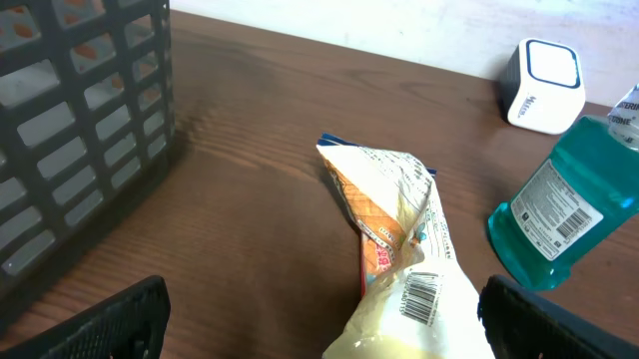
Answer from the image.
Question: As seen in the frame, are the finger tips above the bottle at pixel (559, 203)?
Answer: No.

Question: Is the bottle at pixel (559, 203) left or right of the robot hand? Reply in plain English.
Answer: From the hand's current position, the bottle at pixel (559, 203) is to the right.

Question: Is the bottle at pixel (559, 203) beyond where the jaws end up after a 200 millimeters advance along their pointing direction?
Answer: no

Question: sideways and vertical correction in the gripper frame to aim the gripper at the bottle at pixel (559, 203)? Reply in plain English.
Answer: To center the bottle at pixel (559, 203) on the tool axis, the gripper moves 175 millimeters right and 47 millimeters down.

